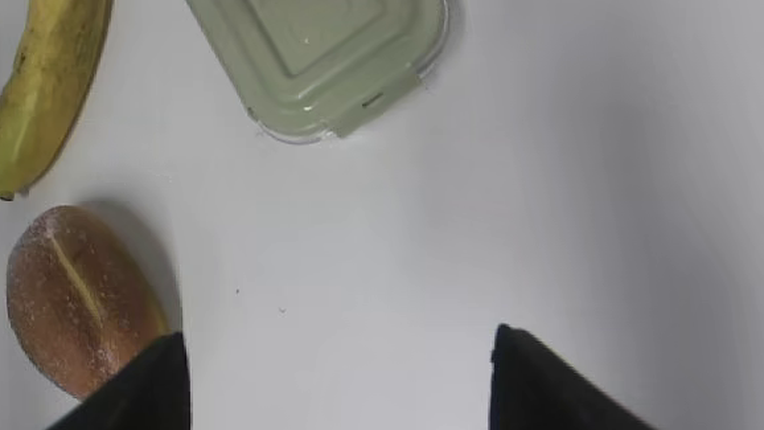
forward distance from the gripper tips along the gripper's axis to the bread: 19.2 centimetres
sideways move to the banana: 15.9 centimetres to the left
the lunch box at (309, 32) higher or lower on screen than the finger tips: higher
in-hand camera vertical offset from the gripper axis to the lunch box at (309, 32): 3.7 centimetres up
